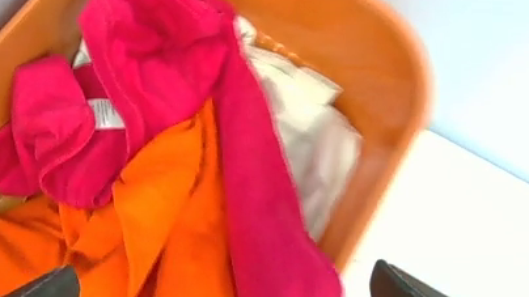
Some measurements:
1. How far ahead of the fingertips, in the direction they point, is the magenta cloth at (163, 46)? Tell me briefly.
Close to 0.301 metres.
2. Relative to my fingertips, how far to the side is the magenta cloth at (163, 46)? Tell me briefly.
About 0.052 metres to the left.
